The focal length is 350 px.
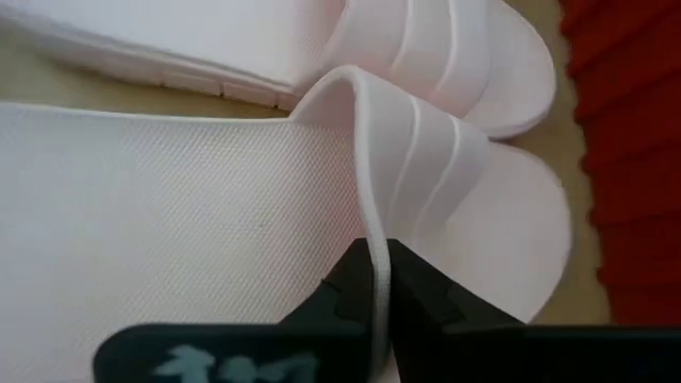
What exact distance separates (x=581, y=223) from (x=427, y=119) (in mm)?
126

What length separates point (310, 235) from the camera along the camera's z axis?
0.147m

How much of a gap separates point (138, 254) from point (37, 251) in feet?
0.109

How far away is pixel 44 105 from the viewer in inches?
5.64

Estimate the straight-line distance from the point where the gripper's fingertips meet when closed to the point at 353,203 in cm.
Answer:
4.4

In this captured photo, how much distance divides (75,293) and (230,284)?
5.4 cm

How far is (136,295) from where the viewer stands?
0.129 metres

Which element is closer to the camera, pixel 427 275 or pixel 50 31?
pixel 427 275

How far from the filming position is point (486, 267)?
0.164m

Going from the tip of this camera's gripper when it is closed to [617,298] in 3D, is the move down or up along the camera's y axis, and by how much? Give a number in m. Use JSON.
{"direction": "down", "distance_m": 0.035}

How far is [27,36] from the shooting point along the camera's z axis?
0.136 meters

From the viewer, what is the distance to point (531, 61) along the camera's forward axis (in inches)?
7.67

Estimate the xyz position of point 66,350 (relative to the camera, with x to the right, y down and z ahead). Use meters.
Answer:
(-0.097, 0.056, 0.120)

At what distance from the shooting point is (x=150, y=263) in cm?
13.2

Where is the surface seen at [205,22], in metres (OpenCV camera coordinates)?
(-0.061, -0.076, 0.152)

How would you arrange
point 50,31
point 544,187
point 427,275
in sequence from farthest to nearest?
point 544,187, point 50,31, point 427,275

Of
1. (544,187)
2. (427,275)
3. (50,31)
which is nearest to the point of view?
(427,275)

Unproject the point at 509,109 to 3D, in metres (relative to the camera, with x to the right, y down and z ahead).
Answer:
(0.089, -0.045, 0.183)

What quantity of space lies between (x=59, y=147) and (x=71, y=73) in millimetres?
40

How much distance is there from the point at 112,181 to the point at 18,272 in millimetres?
43

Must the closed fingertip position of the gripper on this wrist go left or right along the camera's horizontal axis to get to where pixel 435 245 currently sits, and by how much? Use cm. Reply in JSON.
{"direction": "right", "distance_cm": 3.3}

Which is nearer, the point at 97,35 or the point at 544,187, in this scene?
the point at 97,35

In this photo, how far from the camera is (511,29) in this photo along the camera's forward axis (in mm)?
196

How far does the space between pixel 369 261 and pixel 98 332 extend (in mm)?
107

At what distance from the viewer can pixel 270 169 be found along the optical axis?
0.494 feet

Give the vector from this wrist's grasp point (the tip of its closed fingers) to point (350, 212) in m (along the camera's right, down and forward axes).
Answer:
(-0.007, -0.010, 0.042)

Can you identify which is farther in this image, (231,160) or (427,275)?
(231,160)
